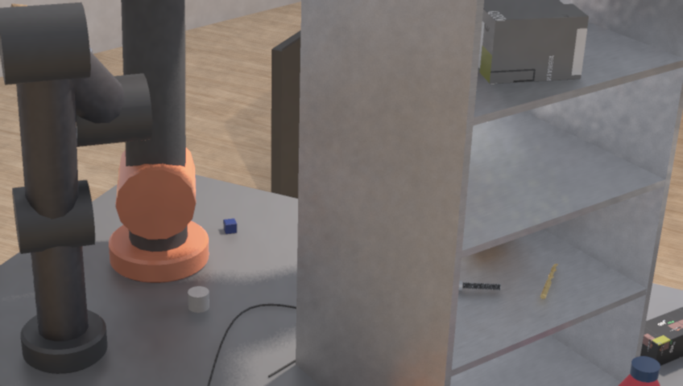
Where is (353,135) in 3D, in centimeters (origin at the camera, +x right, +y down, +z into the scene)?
(1.3, -6.0, 125.0)

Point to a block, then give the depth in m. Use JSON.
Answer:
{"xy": [229, 226], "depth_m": 1.768}

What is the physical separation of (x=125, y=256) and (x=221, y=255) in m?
0.147

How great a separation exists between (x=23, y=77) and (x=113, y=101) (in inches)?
5.66

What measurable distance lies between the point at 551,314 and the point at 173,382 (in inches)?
18.13

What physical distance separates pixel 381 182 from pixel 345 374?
0.273m

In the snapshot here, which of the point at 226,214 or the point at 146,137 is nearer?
the point at 146,137

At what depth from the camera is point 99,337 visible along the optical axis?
57.60 inches

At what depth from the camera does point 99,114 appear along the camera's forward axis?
1.335 meters

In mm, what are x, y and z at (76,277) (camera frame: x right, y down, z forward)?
(-316, 101, 1425)

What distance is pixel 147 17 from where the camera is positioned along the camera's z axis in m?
1.499

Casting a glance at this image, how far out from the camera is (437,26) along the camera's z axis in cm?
109.4

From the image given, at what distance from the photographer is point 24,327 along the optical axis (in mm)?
1473

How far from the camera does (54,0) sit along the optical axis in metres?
4.240

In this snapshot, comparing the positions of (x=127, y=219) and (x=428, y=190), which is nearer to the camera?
(x=428, y=190)

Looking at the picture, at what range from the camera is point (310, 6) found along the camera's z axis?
1.258 meters

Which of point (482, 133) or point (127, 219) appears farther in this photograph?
point (127, 219)

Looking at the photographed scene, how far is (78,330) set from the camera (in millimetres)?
1455
